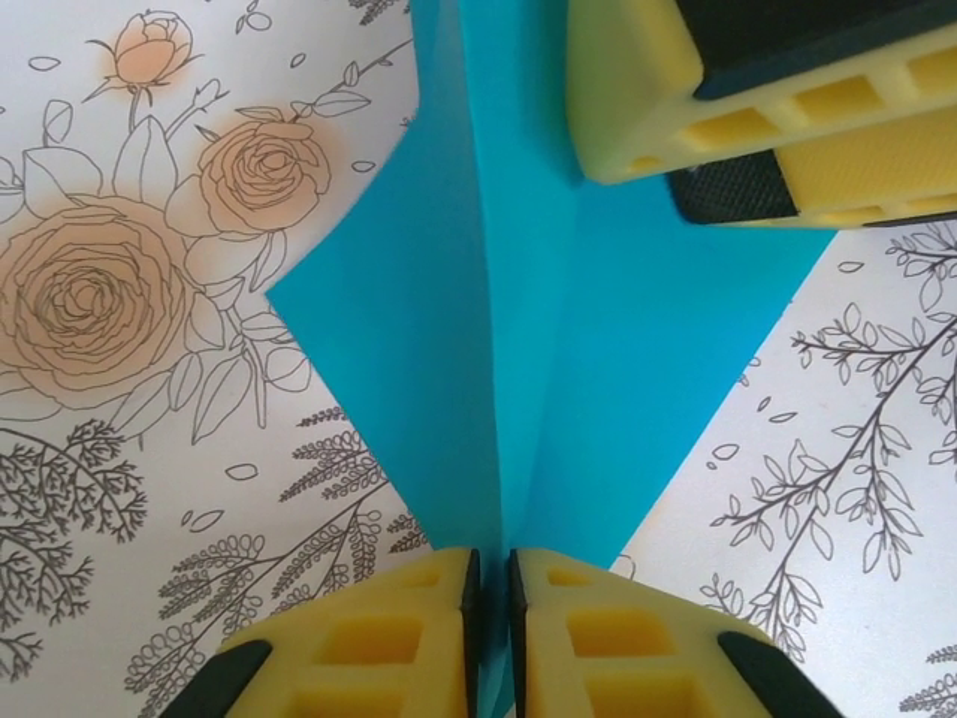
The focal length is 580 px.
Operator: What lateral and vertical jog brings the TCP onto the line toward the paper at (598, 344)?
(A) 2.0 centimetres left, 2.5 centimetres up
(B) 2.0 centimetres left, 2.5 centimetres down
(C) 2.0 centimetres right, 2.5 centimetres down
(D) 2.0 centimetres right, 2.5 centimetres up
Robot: (D)
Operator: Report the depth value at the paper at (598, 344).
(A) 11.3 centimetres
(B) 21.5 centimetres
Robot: (A)
